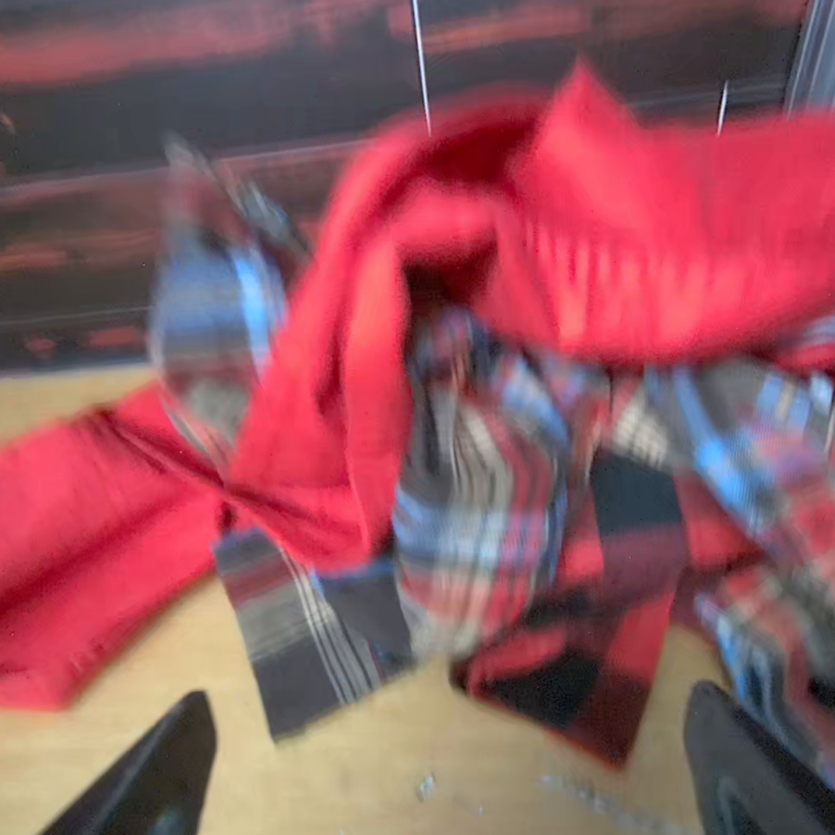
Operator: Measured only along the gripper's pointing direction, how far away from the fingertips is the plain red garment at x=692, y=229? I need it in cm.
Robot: 15.7 centimeters
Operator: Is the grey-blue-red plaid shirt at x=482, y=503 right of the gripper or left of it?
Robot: right
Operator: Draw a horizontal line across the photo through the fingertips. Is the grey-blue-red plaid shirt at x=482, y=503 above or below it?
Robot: above
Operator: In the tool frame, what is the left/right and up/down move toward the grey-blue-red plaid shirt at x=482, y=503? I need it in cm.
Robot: right: 2.1 centimeters, down: 3.3 centimeters
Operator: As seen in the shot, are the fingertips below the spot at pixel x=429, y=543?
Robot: yes
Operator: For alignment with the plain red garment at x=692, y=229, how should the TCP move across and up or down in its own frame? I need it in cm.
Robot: right: 10.7 centimeters, up: 5.4 centimeters
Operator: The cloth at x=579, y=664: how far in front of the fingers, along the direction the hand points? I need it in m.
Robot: 0.093 meters
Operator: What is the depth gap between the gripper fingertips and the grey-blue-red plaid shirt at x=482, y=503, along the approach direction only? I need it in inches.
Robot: 4.1 inches
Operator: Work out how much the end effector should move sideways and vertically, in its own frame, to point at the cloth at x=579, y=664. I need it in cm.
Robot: right: 6.4 centimeters, down: 10.4 centimeters
